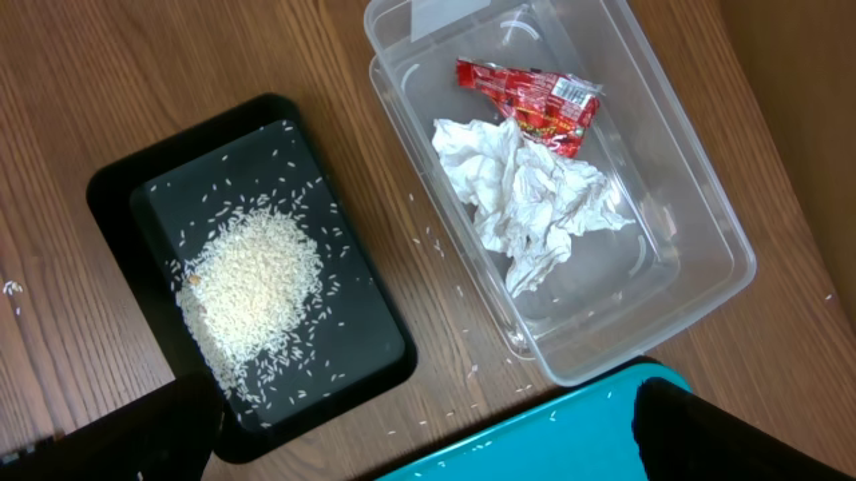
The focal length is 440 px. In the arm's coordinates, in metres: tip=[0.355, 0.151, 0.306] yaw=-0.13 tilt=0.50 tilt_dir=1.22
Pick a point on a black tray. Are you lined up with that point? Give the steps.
Black tray: at (367, 348)
Where the gripper would land: (389, 289)
Gap right in the picture ~ -0.020 m
Gap up in the picture ~ -0.054 m
Picture right, in the arm's axes = (cos(yaw), sin(yaw)) = (cos(-0.13), sin(-0.13)) = (0.992, -0.130)
Picture up, in the arm's axes = (-sin(yaw), cos(yaw)) = (0.130, 0.992)
Move = gap right * picture right + gap up * picture up = -0.020 * (0.992, -0.130) + (-0.054) * (0.130, 0.992) = (-0.027, -0.051) m
Goal = tip + move = (0.355, 0.151) + (-0.027, -0.051) = (0.328, 0.100) m
Length of the move = sqrt((-0.027)**2 + (-0.051)**2) = 0.058 m
Lined up (within 0.02 m)? 0.058 >= 0.02, so no
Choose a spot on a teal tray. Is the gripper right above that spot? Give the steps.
Teal tray: at (566, 441)
Where the gripper would land: (389, 289)
Gap right in the picture ~ 0.170 m
Gap up in the picture ~ -0.146 m
Picture right, in the arm's axes = (cos(yaw), sin(yaw)) = (cos(-0.13), sin(-0.13)) = (0.992, -0.130)
Picture up, in the arm's axes = (-sin(yaw), cos(yaw)) = (0.130, 0.992)
Move = gap right * picture right + gap up * picture up = 0.170 * (0.992, -0.130) + (-0.146) * (0.130, 0.992) = (0.150, -0.167) m
Goal = tip + move = (0.355, 0.151) + (0.150, -0.167) = (0.505, -0.016) m
Length of the move = sqrt(0.150**2 + (-0.167)**2) = 0.224 m
Lined up (within 0.02 m)? 0.224 >= 0.02, so no
